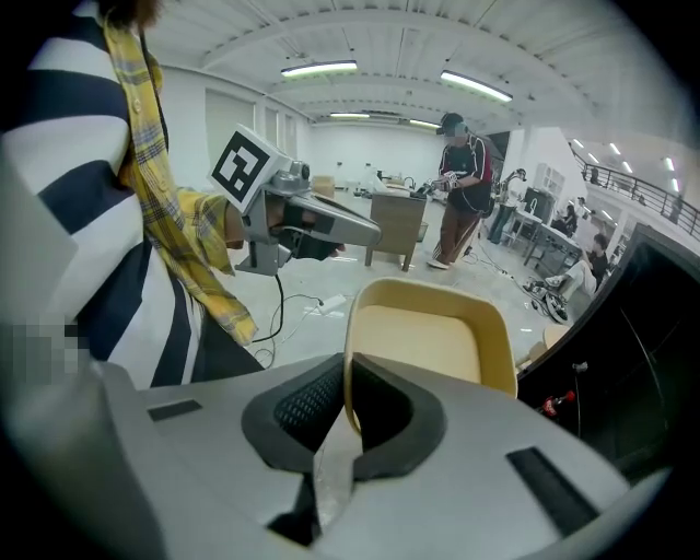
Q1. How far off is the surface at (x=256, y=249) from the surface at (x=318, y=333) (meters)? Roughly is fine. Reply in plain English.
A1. Estimated: 1.0 metres.

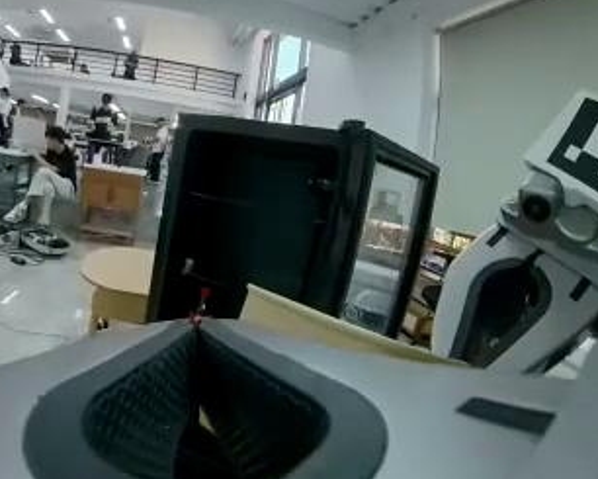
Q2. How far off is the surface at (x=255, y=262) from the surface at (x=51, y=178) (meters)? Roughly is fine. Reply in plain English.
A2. Estimated: 2.7 metres.

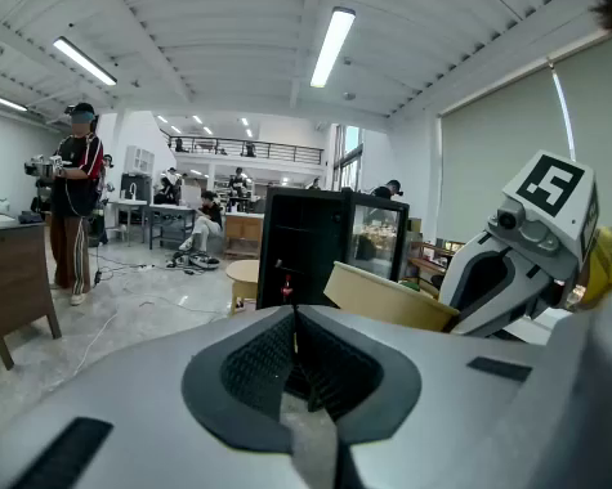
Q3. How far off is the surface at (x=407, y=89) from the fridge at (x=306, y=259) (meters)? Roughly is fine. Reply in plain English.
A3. Estimated: 3.1 metres.

